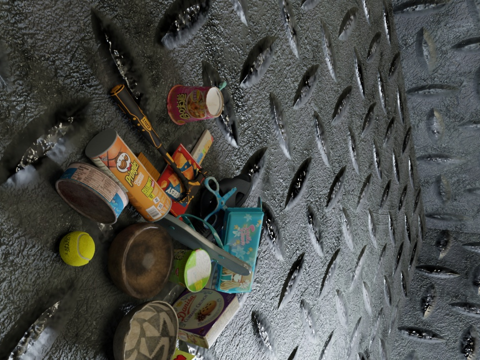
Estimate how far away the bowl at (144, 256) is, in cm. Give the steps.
Edges: (140, 222), (140, 299)
True size parallel to the image plane ≈ 16.6 cm
Size in pixels = 299 − 222 = 77 px
Focal length ≈ 460 px
Distance = focal length × true size / size in pixels = 460 × 16.6 / 77 = 99.2 cm
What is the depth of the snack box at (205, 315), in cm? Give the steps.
Edges: (172, 305), (239, 306)
True size parallel to the image plane ≈ 16.1 cm
Size in pixels = √((239 − 172)² + (306 − 305)²) = 67 px
Distance = focal length × true size / size in pixels = 460 × 16.1 / 67 = 110.5 cm
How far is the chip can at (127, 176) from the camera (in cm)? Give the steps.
Edges: (94, 136), (166, 214)
True size parallel to the image plane ≈ 22.1 cm
Size in pixels = √((166 − 94)² + (214 − 136)²) = 106 px
Distance = focal length × true size / size in pixels = 460 × 22.1 / 106 = 95.9 cm
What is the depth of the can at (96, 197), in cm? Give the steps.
Edges: (63, 172), (120, 213)
True size parallel to the image plane ≈ 12.9 cm
Size in pixels = √((120 − 63)² + (213 − 172)²) = 70 px
Distance = focal length × true size / size in pixels = 460 × 12.9 / 70 = 84.8 cm
